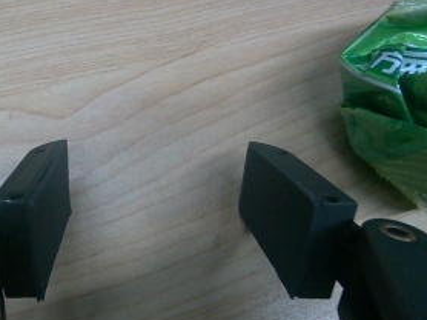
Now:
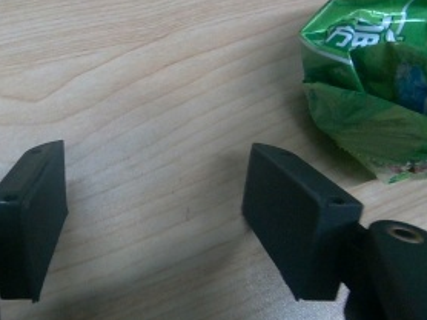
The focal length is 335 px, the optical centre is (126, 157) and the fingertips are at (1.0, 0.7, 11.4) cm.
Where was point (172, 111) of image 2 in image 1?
[201, 131]
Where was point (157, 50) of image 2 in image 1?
[186, 66]
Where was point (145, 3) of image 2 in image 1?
[173, 18]
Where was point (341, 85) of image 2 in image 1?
[386, 113]
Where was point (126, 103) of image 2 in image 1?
[154, 122]
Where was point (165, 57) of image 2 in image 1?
[194, 75]
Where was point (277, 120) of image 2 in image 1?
[310, 144]
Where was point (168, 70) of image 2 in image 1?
[197, 87]
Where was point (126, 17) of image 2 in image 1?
[154, 32]
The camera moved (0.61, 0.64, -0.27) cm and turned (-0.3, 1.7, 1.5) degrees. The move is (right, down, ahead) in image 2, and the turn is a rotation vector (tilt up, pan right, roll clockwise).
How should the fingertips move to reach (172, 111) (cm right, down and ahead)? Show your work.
In image 1: (201, 131)
Lens distortion: small
Corrected for the turn = (201, 131) rotated by (0.3, -1.7, -1.5) degrees = (190, 128)
Disparity in x = 190 - 172 = 18 px
Pixels from centre = 190 - 126 = 64 px
Depth = (focal length · move right - pixels from centre · move ahead) / disparity = (335 · 0.61 - 64 · (-0.27)) / 18 = (204.35 - (-17.28)) / 18 = 221.63 / 18 = 12.3 cm
Right of the camera = (x - centre x) · depth / focal length = (172 - 126) · 12.3 / 335 = 1.7 cm
Down from the camera = (y - centre y) · depth / focal length = (111 - 157) · 12.3 / 335 = -1.7 cm
Offset = (right, down, depth) - fingertips = (1.7, -1.7, 12.3) - (1.0, 0.7, 11.4) = (0.7, -2.4, 0.9) cm
Between the fingers? no
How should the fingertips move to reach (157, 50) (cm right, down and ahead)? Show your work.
In image 1: (186, 66)
Lens distortion: small
Corrected for the turn = (186, 66) rotated by (0.3, -1.7, -1.5) degrees = (173, 63)
Disparity in x = 173 - 157 = 16 px
Pixels from centre = 173 - 126 = 47 px
Depth = (focal length · move right - pixels from centre · move ahead) / disparity = (335 · 0.61 - 47 · (-0.27)) / 16 = (204.35 - (-12.69)) / 16 = 217.04 / 16 = 13.6 cm
Right of the camera = (x - centre x) · depth / focal length = (157 - 126) · 13.6 / 335 = 1.3 cm
Down from the camera = (y - centre y) · depth / focal length = (50 - 157) · 13.6 / 335 = -4.3 cm
Offset = (right, down, depth) - fingertips = (1.3, -4.3, 13.6) - (1.0, 0.7, 11.4) = (0.3, -5.0, 2.2) cm
Between the fingers? no
